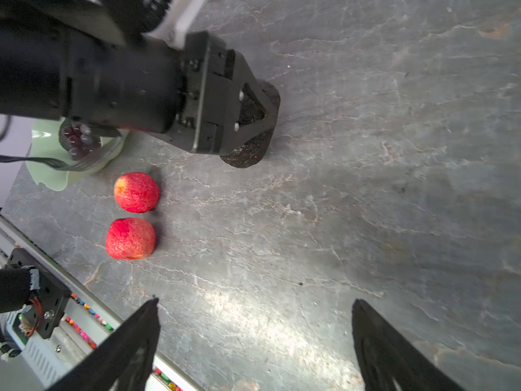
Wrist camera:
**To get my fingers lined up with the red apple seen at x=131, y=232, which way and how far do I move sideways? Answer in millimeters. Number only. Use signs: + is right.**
-144

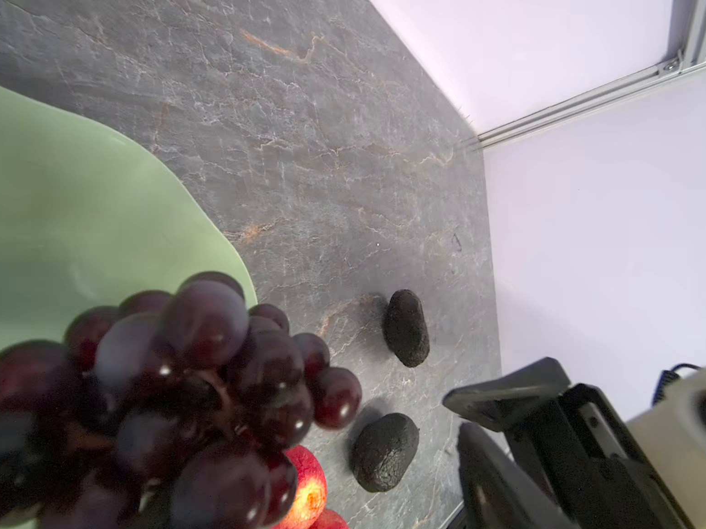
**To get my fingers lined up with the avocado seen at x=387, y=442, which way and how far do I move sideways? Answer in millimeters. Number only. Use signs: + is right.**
+47

